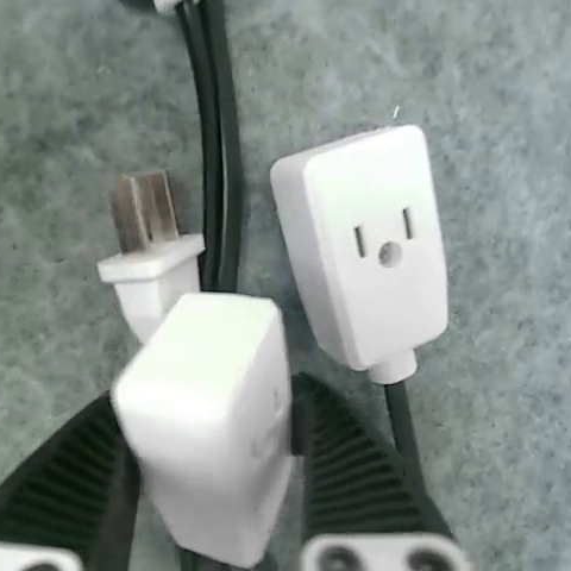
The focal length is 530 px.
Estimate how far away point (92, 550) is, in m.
0.082
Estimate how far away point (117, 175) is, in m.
0.115
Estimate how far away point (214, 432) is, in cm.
9.6
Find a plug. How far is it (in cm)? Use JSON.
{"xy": [202, 381], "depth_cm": 9.7}
